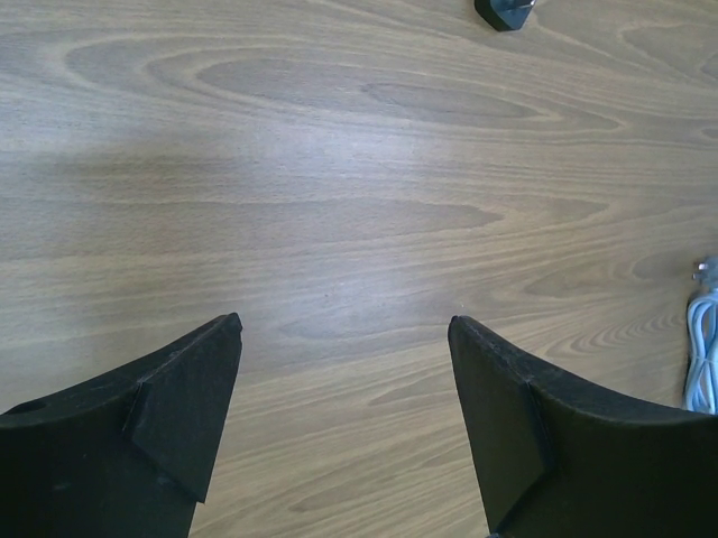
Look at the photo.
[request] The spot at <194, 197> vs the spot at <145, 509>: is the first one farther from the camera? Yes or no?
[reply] yes
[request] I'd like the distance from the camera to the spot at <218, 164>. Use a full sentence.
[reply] Judging by eye, the spot at <218, 164> is 23.7 centimeters from the camera.
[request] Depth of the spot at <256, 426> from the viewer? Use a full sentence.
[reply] Relative to the camera, the spot at <256, 426> sits at a depth of 28.2 centimeters.
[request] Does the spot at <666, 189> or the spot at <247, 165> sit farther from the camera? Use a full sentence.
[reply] Of the two, the spot at <666, 189> and the spot at <247, 165>, the farther is the spot at <666, 189>.
